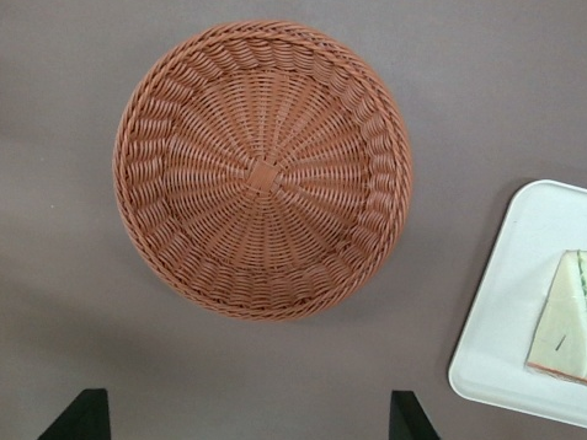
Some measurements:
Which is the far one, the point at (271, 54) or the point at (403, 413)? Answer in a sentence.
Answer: My answer is the point at (271, 54).
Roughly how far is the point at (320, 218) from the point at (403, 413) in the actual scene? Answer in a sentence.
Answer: That's roughly 38.5 centimetres.
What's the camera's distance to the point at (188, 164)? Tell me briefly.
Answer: Close to 51.0 centimetres.
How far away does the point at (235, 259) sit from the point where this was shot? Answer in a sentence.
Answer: The point at (235, 259) sits about 52.6 centimetres away.
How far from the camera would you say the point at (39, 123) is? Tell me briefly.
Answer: Depth: 52.3 centimetres.
